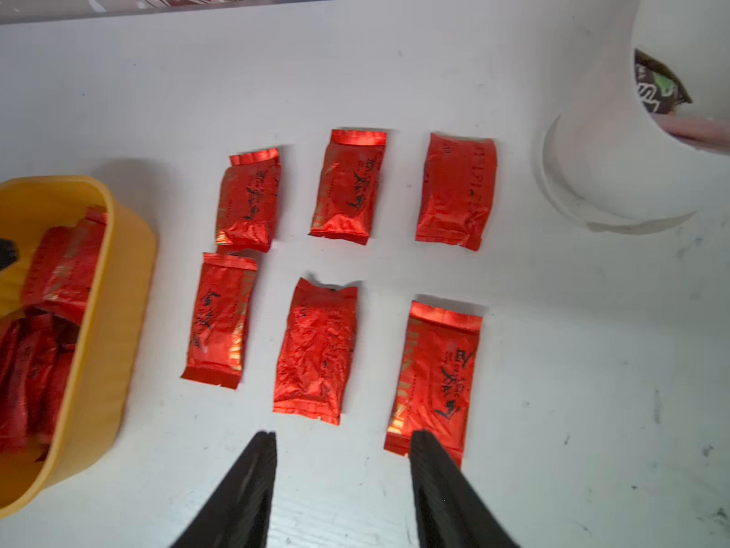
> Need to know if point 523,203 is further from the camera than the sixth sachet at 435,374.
yes
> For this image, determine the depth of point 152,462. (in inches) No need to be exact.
Looks like 10 inches.
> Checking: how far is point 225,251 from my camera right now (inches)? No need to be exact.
The depth is 11 inches.
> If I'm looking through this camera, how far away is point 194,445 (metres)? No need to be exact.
It's about 0.25 metres away.
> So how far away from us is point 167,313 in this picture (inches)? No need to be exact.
Somewhere near 11 inches.
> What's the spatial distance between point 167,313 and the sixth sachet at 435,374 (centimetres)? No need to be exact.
~25 centimetres
